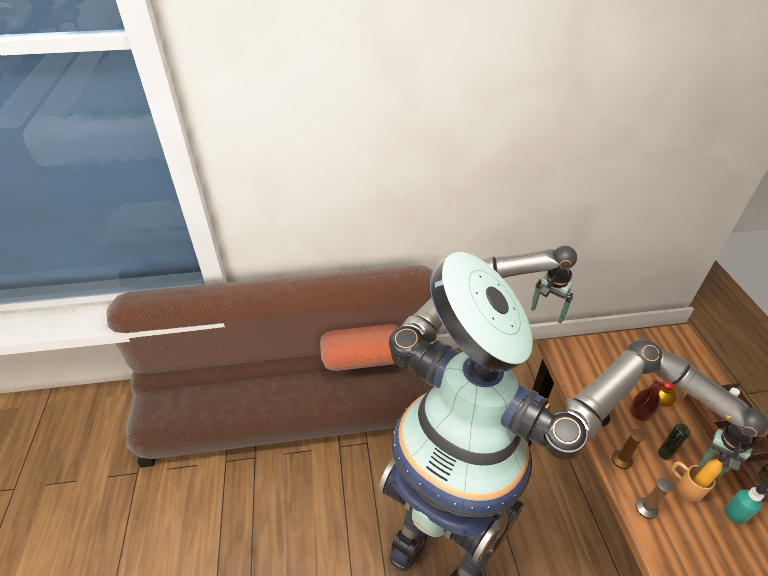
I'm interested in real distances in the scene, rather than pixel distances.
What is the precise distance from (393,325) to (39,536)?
5.590ft

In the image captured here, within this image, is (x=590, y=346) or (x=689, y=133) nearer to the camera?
(x=590, y=346)

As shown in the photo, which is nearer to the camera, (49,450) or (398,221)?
(398,221)

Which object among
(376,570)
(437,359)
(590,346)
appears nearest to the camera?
(437,359)

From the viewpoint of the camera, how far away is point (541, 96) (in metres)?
1.998

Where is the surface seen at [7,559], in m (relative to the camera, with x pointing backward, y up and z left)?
(-2.110, -1.084, 1.503)

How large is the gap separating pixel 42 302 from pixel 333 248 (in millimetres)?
1275

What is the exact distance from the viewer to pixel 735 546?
4.678 feet

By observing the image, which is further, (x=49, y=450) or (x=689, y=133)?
(x=49, y=450)

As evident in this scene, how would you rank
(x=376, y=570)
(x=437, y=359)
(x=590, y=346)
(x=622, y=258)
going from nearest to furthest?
(x=437, y=359) → (x=590, y=346) → (x=376, y=570) → (x=622, y=258)

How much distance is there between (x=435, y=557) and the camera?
2.121m

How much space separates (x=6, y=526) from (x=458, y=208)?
7.634 feet

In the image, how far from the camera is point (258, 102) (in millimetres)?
1857

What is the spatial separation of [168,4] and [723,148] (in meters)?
2.248

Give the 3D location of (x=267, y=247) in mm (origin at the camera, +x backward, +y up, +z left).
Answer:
(-2297, 176, 506)

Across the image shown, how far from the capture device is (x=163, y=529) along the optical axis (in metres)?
2.197

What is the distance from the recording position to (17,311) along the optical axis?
2.262 metres

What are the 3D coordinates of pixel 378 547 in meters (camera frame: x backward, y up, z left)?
(-2.148, -1.055, 0.022)

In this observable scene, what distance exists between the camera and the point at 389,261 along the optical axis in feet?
8.055

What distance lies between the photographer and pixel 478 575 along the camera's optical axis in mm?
2027

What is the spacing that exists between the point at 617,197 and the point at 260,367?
1.797 m

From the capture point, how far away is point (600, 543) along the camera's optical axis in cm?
216.2

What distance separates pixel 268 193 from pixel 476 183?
33.91 inches
